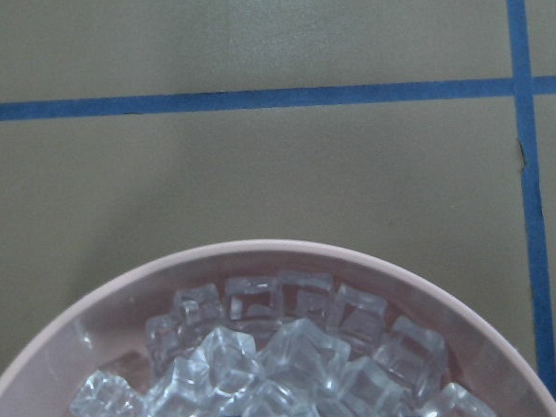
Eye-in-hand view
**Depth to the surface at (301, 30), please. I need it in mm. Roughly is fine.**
I'd say 241 mm.

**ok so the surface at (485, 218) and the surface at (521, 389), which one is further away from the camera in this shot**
I think the surface at (485, 218).

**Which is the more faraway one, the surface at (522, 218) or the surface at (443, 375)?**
The surface at (522, 218), it's more distant.

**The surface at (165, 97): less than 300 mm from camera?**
yes

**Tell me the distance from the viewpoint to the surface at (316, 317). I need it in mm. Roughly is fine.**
Approximately 178 mm.

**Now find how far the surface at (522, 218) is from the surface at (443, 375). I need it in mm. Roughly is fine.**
Somewhere around 106 mm.

